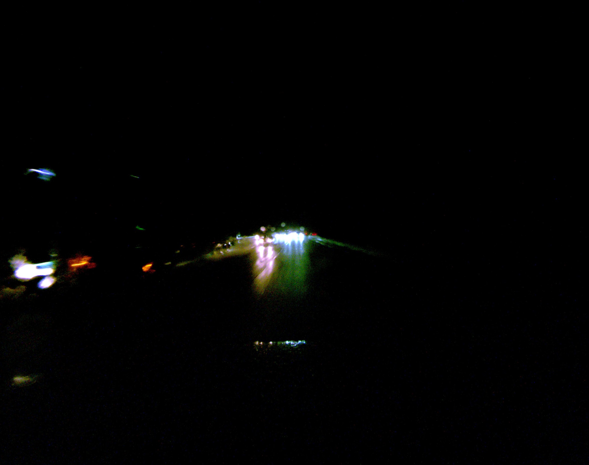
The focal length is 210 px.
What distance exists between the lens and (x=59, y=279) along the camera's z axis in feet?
17.6

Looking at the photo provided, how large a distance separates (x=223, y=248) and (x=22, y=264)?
12.2m

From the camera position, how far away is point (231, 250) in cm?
1903

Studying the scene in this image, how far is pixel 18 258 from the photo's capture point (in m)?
5.36

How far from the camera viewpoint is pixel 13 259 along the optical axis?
215 inches

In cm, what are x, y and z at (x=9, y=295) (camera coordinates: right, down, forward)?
(-713, 151, 516)

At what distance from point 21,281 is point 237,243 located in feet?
53.5

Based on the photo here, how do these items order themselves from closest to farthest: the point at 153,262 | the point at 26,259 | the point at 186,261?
the point at 26,259
the point at 153,262
the point at 186,261

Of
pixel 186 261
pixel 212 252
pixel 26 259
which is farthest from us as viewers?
pixel 212 252

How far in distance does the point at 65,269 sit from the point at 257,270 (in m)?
6.05

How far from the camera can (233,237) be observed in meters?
19.6

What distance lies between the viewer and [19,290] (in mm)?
5264

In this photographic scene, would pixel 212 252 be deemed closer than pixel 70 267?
No

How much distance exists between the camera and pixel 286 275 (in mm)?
8092

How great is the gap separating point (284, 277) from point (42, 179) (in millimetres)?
7279

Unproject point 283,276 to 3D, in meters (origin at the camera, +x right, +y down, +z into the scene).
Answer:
(-0.47, 1.60, 8.03)

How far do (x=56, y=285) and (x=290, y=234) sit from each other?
62.2m

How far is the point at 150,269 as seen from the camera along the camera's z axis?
8.56 m

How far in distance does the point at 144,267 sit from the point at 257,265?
15.7ft

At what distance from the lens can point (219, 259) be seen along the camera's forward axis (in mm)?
14297

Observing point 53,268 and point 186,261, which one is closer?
point 53,268

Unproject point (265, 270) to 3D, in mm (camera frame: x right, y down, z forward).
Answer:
(-1358, 1605, 9453)
